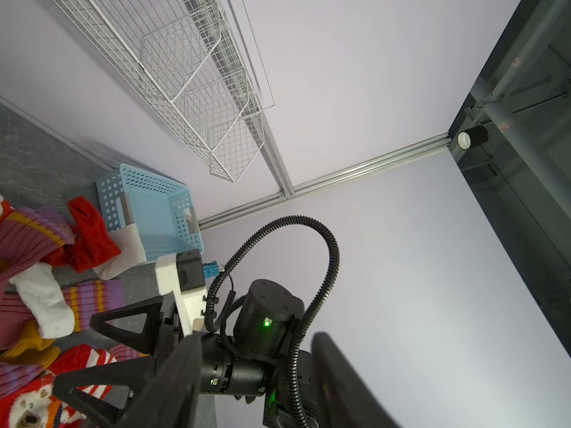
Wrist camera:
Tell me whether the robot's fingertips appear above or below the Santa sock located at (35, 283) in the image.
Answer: below
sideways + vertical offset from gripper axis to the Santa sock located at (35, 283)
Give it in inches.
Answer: 12 in to the left / 6 in down
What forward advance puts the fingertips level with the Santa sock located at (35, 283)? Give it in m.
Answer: 0.20 m
